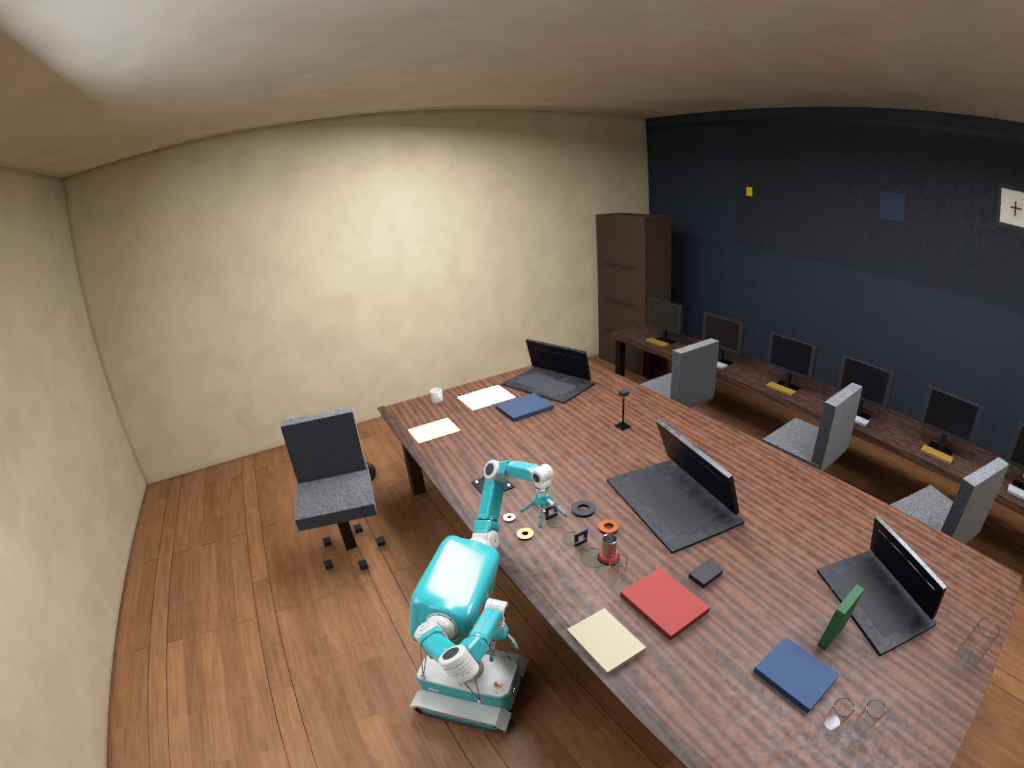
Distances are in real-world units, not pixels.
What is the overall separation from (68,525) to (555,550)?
124.19 inches

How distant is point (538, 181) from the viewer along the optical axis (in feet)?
17.313

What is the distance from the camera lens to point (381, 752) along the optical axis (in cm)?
180.8

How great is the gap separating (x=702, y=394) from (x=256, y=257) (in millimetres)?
4237

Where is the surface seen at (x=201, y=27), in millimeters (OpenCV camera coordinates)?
(-1268, -1455, 1310)

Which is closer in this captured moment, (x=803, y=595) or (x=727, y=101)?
(x=803, y=595)

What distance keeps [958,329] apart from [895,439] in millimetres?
1597

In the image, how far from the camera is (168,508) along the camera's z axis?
366.6 centimetres

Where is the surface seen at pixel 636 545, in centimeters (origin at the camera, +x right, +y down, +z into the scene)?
(56.8, 73.7, 208.1)

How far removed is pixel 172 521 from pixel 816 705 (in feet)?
15.414

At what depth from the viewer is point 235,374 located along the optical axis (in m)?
4.268

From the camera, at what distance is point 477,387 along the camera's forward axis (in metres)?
3.872

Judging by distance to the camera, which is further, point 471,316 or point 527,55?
point 471,316

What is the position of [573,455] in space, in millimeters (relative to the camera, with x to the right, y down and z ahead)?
(365, 424, 2841)

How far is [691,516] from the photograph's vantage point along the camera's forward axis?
2.190 meters

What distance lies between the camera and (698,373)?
3793 mm

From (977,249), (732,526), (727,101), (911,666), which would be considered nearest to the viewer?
(911,666)

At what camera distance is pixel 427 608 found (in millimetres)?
1595

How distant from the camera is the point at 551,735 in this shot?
1.890 meters

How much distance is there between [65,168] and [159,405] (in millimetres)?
2456

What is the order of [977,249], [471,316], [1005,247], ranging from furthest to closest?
[471,316], [977,249], [1005,247]

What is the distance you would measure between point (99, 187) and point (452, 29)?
355.5 centimetres

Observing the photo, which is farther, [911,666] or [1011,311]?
[1011,311]
